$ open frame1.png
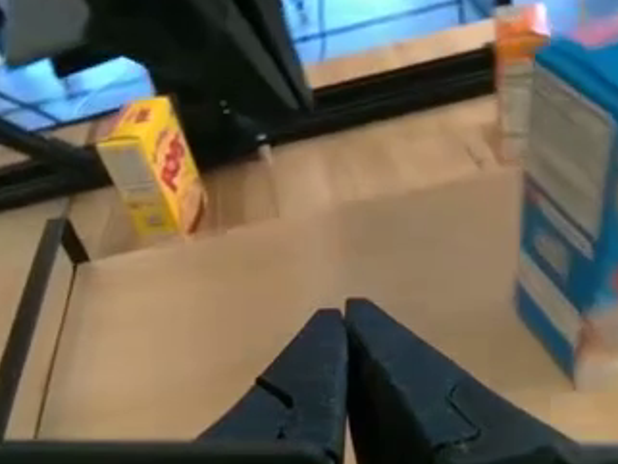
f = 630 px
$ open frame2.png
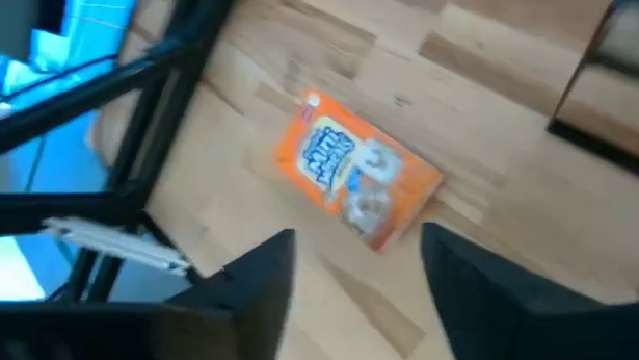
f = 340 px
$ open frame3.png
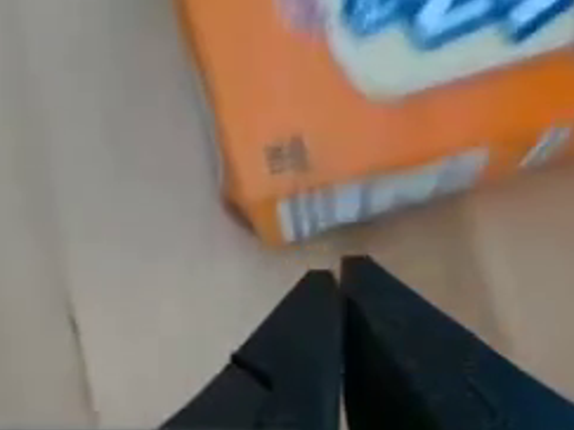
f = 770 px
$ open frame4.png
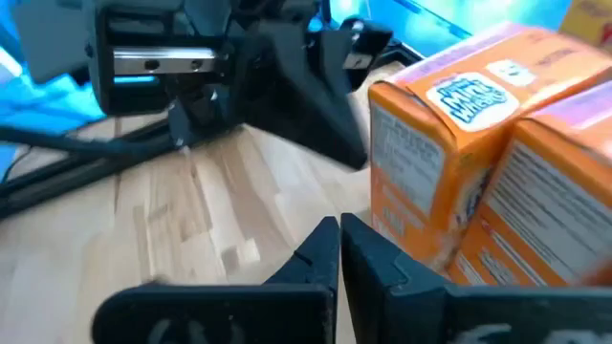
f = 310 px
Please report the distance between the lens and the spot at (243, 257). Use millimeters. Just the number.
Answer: 376
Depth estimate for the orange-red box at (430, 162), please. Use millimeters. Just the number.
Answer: 114
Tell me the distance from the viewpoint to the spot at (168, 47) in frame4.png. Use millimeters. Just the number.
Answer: 138
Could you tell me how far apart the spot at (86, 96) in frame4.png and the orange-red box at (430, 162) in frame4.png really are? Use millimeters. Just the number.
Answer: 790
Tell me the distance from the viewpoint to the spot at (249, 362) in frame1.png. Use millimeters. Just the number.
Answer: 273
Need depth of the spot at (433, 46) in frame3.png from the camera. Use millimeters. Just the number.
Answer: 122
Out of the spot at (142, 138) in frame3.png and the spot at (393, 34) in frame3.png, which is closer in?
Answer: spot at (393, 34) in frame3.png
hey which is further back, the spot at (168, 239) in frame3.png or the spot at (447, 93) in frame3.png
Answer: spot at (168, 239) in frame3.png
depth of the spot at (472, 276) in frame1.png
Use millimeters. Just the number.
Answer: 287
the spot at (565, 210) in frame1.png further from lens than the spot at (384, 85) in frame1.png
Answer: no
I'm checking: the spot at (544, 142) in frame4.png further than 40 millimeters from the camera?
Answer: yes
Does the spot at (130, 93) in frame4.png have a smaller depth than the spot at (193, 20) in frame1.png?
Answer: yes
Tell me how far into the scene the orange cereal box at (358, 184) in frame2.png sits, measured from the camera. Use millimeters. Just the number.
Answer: 295
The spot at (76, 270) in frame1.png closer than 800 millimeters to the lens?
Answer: yes
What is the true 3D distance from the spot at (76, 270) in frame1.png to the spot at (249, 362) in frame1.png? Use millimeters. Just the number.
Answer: 128
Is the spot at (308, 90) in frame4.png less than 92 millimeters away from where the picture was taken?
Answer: no
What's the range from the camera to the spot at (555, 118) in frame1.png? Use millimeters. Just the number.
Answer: 181
